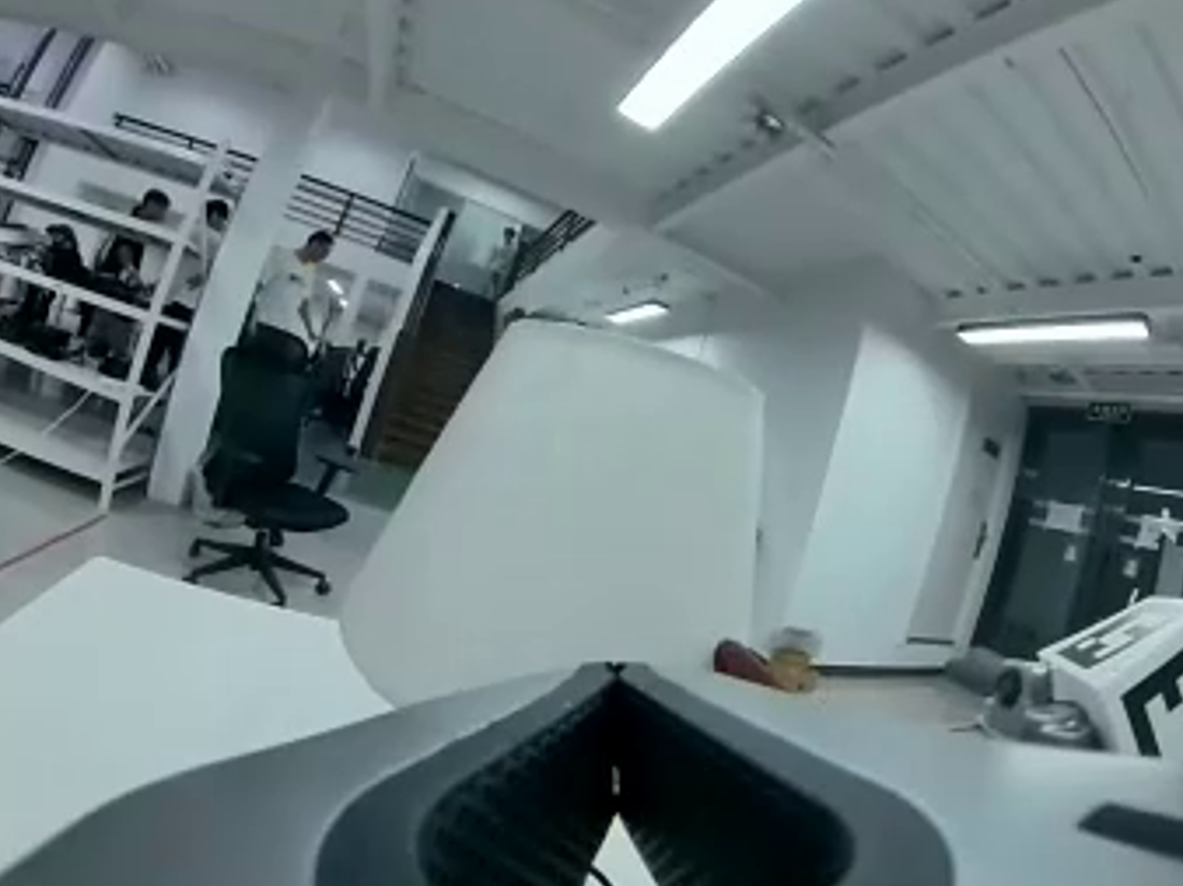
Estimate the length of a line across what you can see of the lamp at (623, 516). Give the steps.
Actual span ≈ 16.8 cm
Edge pixels: (397, 508), (757, 522)
Span in the image = sqrt((757 - 397)^2 + (522 - 508)^2) = 360 px
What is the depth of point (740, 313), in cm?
452.4
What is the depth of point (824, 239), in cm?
339.1
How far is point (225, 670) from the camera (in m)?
0.442
